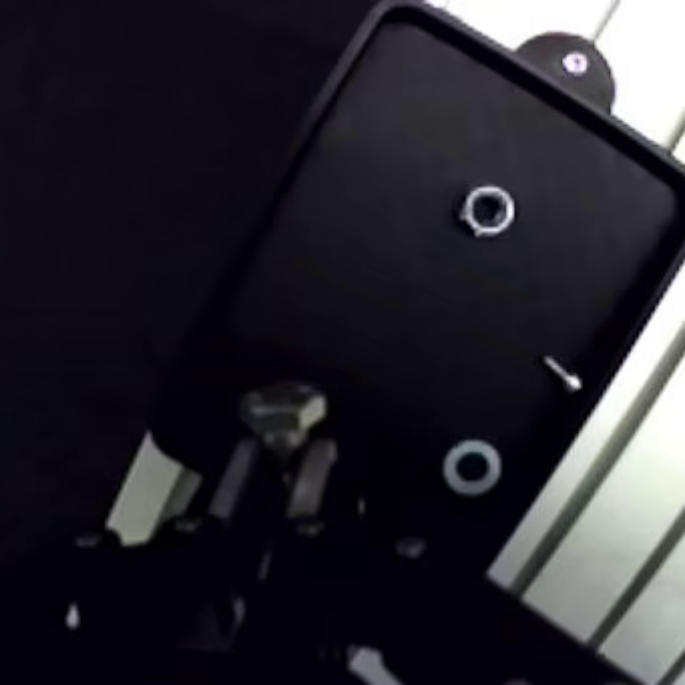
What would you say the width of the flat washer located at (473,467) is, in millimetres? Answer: Close to 24mm.
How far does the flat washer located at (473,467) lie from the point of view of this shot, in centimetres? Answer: Around 31.5cm.
